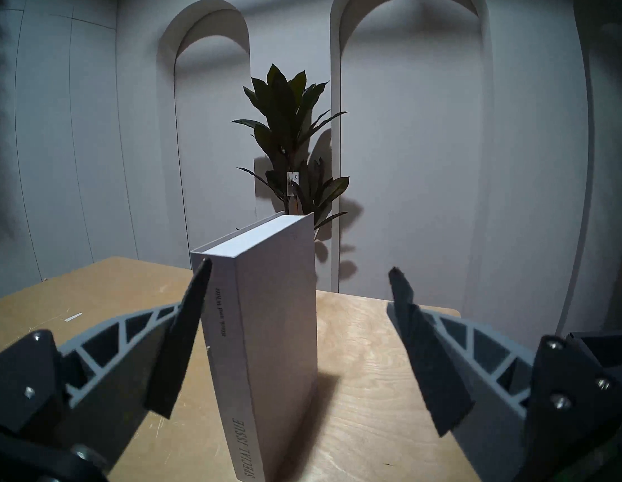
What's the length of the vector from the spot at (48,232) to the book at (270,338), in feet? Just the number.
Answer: 6.9
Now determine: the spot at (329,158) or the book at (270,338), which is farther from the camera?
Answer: spot at (329,158)
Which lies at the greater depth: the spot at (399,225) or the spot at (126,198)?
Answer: spot at (126,198)
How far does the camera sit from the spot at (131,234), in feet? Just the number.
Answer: 6.9
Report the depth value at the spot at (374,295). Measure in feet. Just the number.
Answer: 5.9
